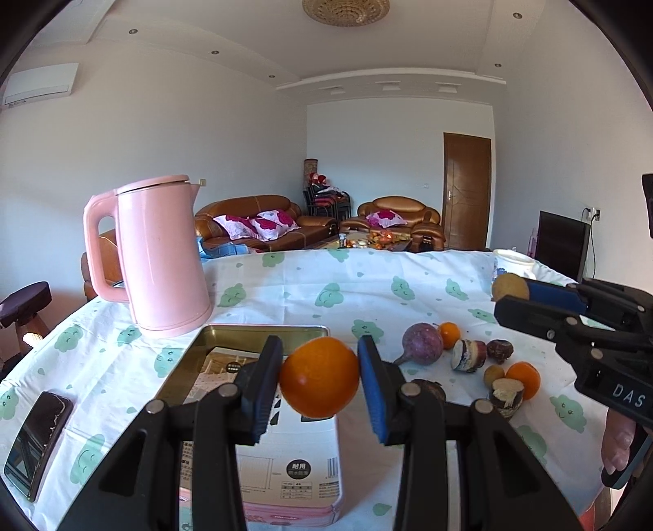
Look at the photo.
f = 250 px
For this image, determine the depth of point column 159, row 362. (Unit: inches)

10.2 in.

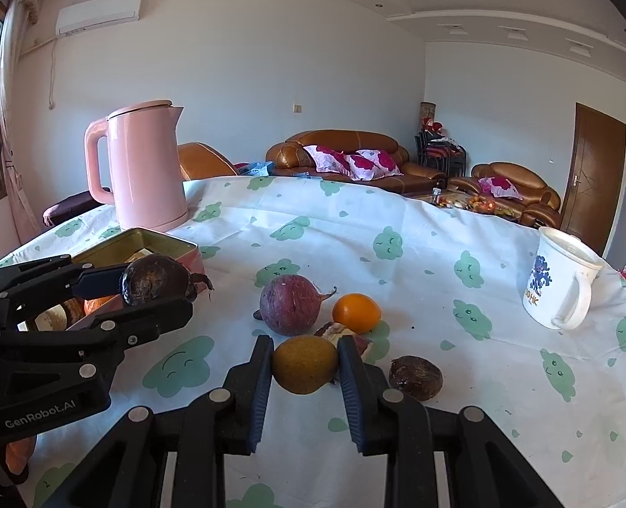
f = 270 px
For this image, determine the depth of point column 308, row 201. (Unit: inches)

17.4 in.

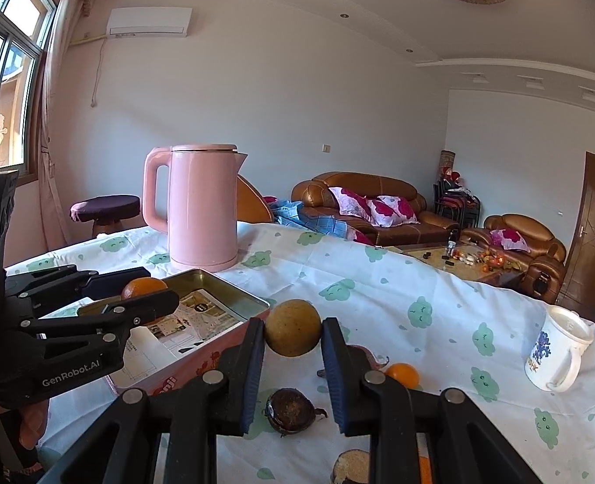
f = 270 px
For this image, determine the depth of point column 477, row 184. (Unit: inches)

141.4 in.

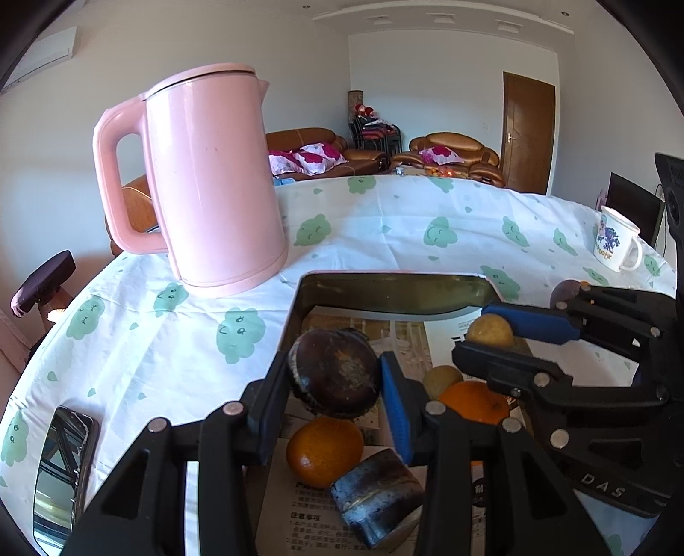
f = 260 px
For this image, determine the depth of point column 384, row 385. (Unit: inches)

4.0 in.

